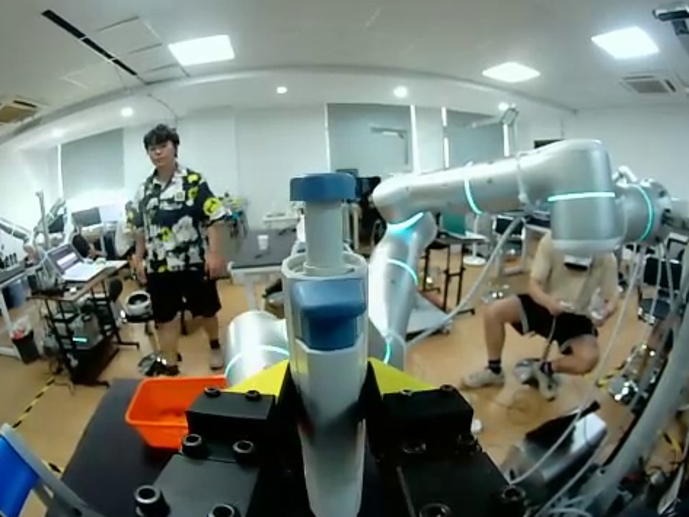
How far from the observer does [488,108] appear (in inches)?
200.19

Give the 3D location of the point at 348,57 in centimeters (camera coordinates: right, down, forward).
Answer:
(8.4, -236.5, 310.1)

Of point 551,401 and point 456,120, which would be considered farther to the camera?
point 456,120

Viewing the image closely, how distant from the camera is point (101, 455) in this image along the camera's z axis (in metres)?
0.393

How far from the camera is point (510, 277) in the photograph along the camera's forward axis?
343.1 cm

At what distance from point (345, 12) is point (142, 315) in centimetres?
280.7

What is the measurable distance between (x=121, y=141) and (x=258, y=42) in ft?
11.889

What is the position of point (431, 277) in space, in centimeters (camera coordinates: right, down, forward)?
(103.0, 22.7, 355.0)

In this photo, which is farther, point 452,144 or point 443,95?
point 452,144

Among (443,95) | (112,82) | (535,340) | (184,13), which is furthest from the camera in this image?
(443,95)

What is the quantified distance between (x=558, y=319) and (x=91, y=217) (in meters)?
6.526

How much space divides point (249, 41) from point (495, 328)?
3159mm

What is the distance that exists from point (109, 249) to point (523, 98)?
7.343 m

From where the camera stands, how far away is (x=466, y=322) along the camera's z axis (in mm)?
2521

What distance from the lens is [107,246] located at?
4005 mm

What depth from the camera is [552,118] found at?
4817 mm

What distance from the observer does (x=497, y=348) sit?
5.426 feet

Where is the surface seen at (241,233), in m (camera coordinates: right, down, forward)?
(-1.412, -0.334, 4.070)

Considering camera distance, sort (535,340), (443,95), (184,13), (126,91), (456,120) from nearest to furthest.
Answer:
(184,13), (535,340), (126,91), (443,95), (456,120)

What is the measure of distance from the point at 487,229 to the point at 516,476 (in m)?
3.461

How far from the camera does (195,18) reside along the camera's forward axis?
1671 mm

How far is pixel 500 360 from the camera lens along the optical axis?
166.9 cm

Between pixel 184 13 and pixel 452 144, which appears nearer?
pixel 184 13
